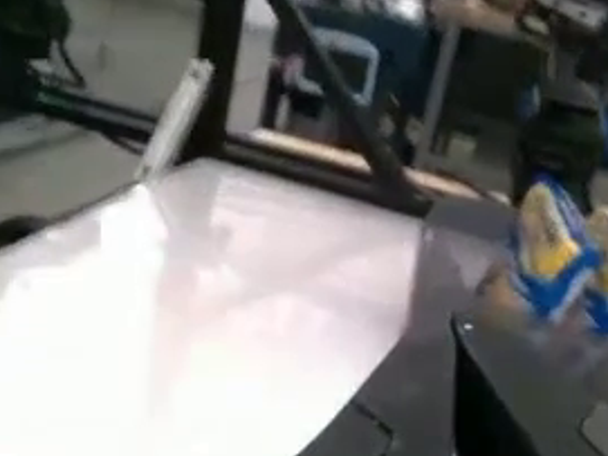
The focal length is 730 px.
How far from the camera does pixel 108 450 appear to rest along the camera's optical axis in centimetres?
34.8

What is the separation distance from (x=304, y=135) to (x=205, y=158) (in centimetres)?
217.4

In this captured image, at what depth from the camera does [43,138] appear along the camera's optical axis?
3306 millimetres

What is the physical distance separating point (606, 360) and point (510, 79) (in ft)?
10.307

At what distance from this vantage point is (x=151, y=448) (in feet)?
1.162

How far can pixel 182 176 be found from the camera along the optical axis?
2.382 feet

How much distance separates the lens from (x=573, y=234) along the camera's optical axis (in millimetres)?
456

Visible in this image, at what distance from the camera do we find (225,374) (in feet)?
1.386

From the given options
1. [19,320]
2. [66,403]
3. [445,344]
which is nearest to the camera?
[445,344]

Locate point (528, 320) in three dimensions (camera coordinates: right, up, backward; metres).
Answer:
(0.140, -0.057, -0.441)

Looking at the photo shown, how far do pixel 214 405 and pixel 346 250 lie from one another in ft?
0.844

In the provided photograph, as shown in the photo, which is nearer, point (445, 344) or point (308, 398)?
point (445, 344)

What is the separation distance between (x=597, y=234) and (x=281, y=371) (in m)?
0.246

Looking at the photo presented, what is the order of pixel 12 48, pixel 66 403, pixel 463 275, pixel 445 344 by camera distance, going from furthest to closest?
pixel 12 48, pixel 463 275, pixel 66 403, pixel 445 344

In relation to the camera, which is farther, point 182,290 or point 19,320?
point 182,290

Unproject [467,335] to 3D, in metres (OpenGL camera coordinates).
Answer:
(0.021, -0.014, -0.092)

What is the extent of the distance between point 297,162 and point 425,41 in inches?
79.37

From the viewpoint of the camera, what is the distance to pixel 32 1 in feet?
2.635

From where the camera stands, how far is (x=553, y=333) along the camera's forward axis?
435mm

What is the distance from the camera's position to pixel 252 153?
796 mm

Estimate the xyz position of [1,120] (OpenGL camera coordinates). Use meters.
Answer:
(-1.304, 0.469, -3.265)

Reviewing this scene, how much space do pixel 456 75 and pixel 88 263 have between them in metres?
2.522

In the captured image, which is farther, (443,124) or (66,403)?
(443,124)
